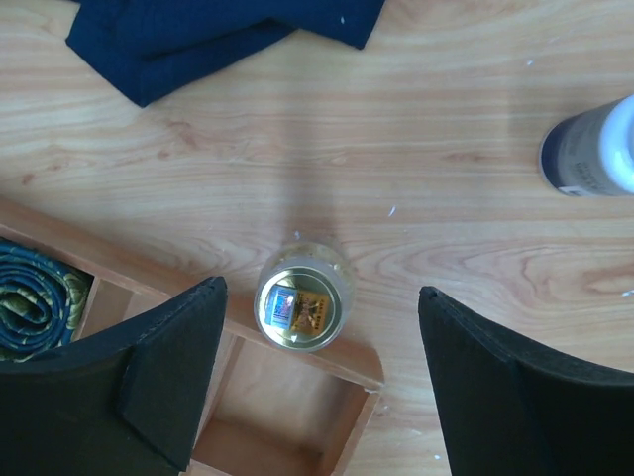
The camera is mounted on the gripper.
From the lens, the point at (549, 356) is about 80 millimeters away.
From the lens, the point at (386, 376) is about 265 millimeters away.
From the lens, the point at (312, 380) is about 264 millimeters away.
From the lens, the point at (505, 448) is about 76 millimeters away.
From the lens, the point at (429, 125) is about 248 millimeters away.
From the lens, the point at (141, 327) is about 93 millimeters away.
